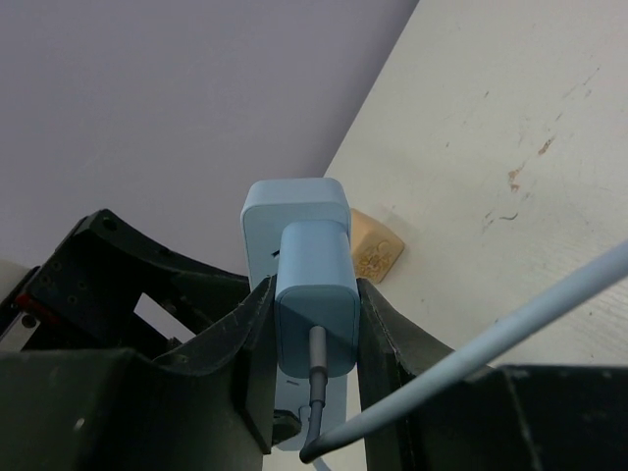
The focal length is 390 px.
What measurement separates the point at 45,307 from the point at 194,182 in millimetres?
399

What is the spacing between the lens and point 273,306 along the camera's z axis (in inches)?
4.69

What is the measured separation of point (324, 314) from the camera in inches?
4.74

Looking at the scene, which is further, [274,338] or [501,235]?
[501,235]

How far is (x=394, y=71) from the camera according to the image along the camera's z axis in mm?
538

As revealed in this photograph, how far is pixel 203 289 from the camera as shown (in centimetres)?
21.5

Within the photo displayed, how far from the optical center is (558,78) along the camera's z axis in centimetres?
33.7

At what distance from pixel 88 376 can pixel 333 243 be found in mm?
108

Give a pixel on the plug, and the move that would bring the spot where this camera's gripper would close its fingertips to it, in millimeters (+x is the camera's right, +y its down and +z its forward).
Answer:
(314, 304), offset (-1, 2, -30)

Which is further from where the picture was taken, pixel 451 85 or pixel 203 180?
pixel 203 180

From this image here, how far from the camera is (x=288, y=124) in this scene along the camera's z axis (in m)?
0.577

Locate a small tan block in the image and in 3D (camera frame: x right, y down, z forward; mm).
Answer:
(378, 250), at (58, 9, 399)

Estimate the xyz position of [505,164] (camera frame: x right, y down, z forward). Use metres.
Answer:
(0.168, -0.071, 0.351)

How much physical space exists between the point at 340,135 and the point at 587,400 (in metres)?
0.616

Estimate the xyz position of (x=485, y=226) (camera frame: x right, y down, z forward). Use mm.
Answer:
(148, -14, 348)

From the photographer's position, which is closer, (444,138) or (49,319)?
(49,319)

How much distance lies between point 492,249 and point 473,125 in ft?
0.463

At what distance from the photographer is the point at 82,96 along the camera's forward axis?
1.488 feet

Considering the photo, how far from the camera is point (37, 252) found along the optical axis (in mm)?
499
